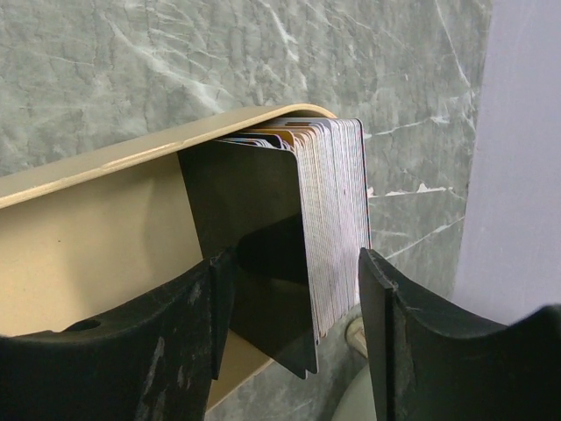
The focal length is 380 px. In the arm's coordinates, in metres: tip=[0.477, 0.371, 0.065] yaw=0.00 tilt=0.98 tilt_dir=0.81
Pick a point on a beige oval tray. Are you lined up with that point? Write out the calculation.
Beige oval tray: pixel (63, 236)
Where the gripper would land, going straight down: (297, 256)
Offset right in the picture ≈ -0.067 m
Offset up in the picture ≈ 0.011 m
Picture right, in the arm's axes = (cos(yaw), sin(yaw)) = (cos(0.00), sin(0.00)) = (1.000, 0.000)
Picture up, in the arm's axes = (-sin(yaw), cos(yaw)) = (0.000, 1.000)
Move = offset right × picture right + offset up × picture up = -0.067 × (1.000, 0.000) + 0.011 × (0.000, 1.000) = (-0.067, 0.011) m
Target = tip + move = (0.477, 0.371) + (-0.067, 0.011) = (0.410, 0.382) m
Length of the move = √((-0.067)² + 0.011²) = 0.068 m
Lined up (within 0.02 m)? 0.068 ≥ 0.02, so no
